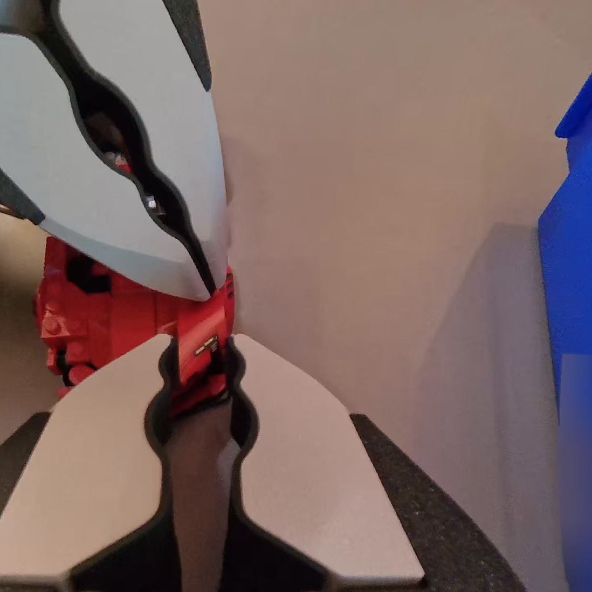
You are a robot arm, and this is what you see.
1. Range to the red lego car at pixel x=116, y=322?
Roughly 140mm from the viewpoint.
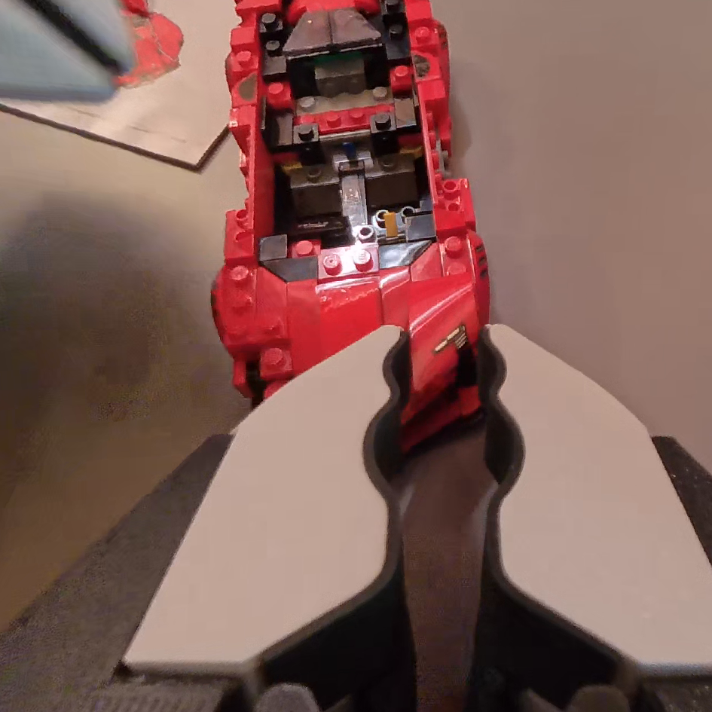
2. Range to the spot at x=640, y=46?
Roughly 211mm from the viewpoint.
